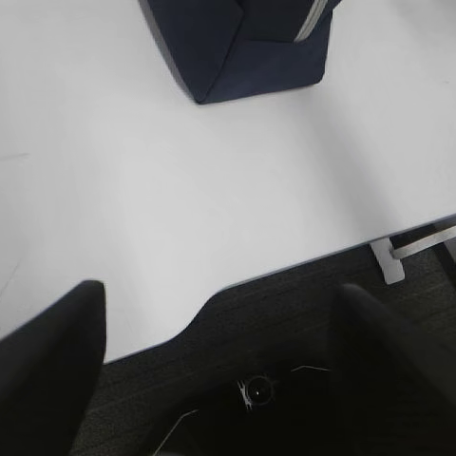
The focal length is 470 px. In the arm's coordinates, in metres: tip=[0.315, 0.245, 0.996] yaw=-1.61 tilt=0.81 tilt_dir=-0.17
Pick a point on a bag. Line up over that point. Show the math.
Bag: at (243, 48)
Where the gripper would land: (151, 420)
Error right in the picture ≈ 0.039 m
Error up in the picture ≈ 0.252 m
Picture right, in the arm's axes = (cos(yaw), sin(yaw)) = (cos(-1.61), sin(-1.61)) = (-0.039, -0.999)
Picture up, in the arm's axes = (-sin(yaw), cos(yaw)) = (0.999, -0.039)
Move = error right · picture right + error up · picture up = 0.039 · (-0.039, -0.999) + 0.252 · (0.999, -0.039) = (0.250, -0.049) m
New position = tip + move = (0.315, 0.245) + (0.250, -0.049) = (0.565, 0.196) m
Distance to move = √(0.250² + (-0.049)²) = 0.255 m
Lined up already (within 0.02 m)? 0.255 ≥ 0.02, so no
